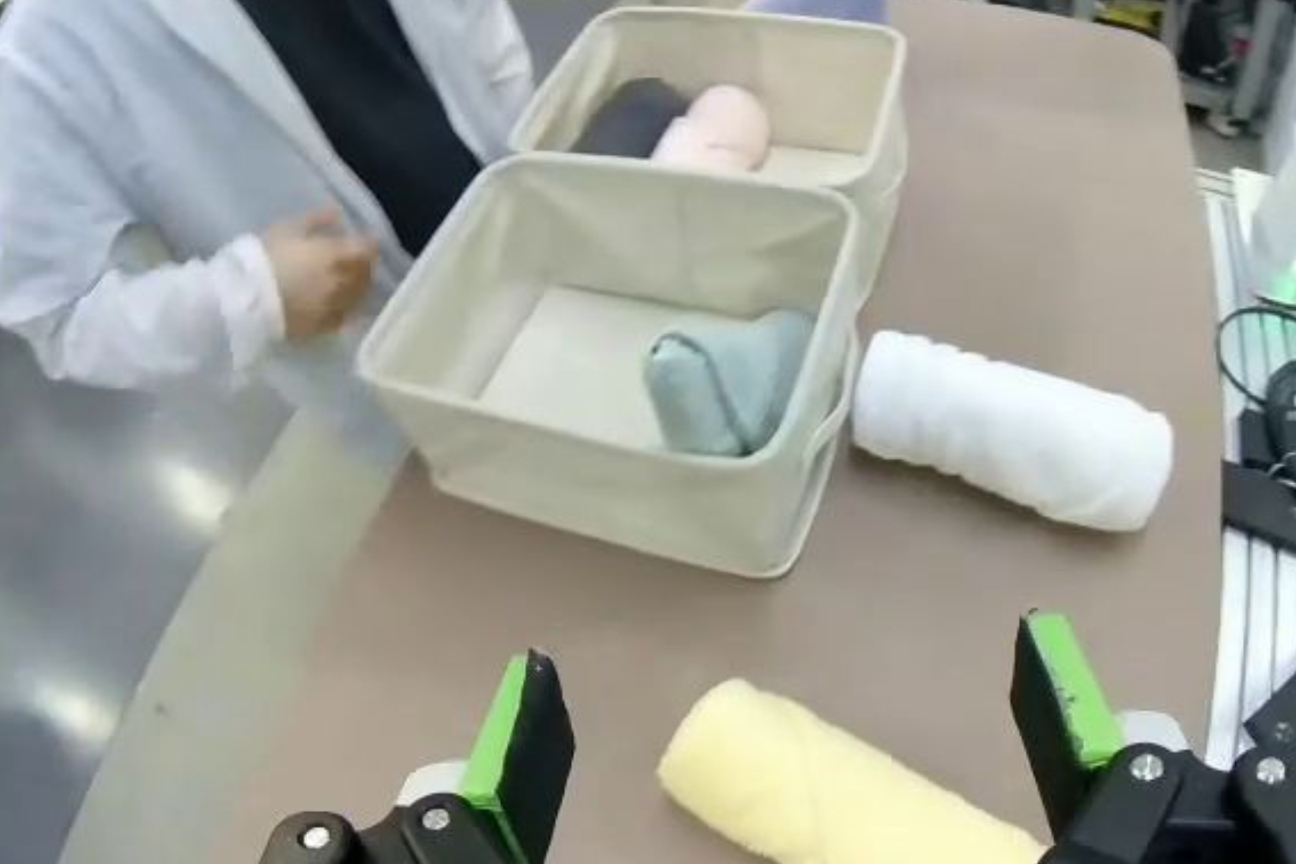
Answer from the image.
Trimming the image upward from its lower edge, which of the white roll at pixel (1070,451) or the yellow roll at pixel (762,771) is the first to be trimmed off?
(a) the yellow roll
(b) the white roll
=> (a)
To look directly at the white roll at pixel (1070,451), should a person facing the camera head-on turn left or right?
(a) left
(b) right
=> (a)
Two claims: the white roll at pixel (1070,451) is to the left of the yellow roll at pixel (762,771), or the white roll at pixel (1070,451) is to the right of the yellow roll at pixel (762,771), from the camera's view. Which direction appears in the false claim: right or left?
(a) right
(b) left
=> (b)
